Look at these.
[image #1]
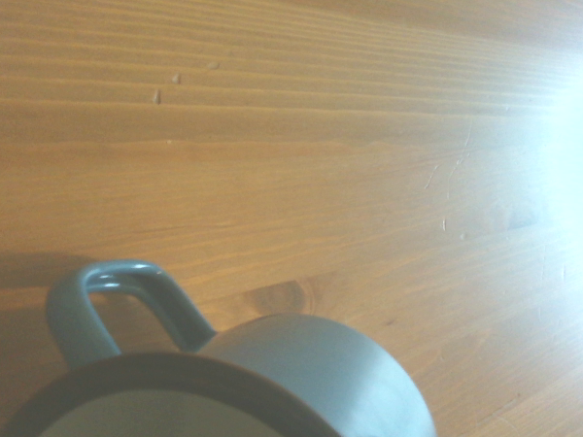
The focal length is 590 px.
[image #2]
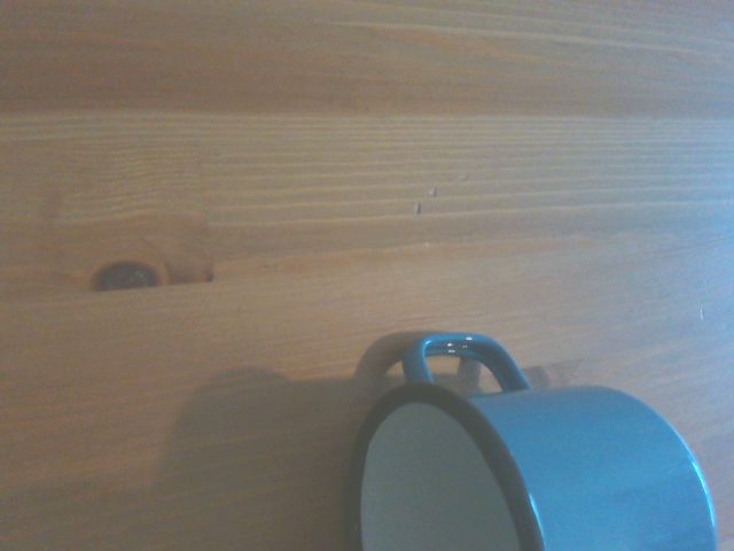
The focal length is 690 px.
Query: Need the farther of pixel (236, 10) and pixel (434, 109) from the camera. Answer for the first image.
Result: Pixel (434, 109).
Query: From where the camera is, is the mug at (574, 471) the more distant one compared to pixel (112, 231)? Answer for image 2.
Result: No.
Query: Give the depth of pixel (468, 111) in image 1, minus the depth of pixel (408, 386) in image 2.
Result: 9.8 cm.
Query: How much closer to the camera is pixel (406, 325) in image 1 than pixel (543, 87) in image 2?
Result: 4.8 cm.
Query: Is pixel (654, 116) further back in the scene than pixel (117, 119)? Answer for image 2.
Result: Yes.
